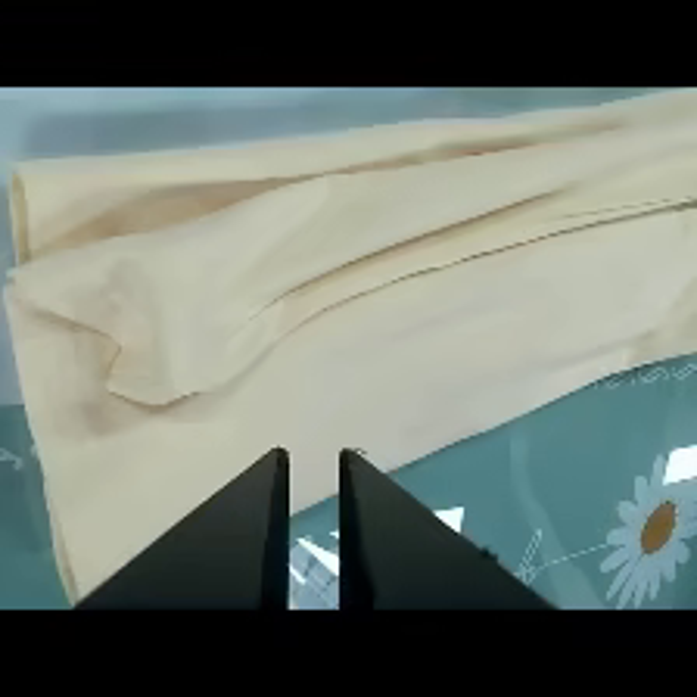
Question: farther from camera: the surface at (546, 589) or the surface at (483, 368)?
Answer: the surface at (546, 589)

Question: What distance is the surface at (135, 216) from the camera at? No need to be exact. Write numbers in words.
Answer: twenty-six centimetres

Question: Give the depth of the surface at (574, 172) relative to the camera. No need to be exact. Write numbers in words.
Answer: thirty-seven centimetres

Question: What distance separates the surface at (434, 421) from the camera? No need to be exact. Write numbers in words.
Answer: thirty-seven centimetres

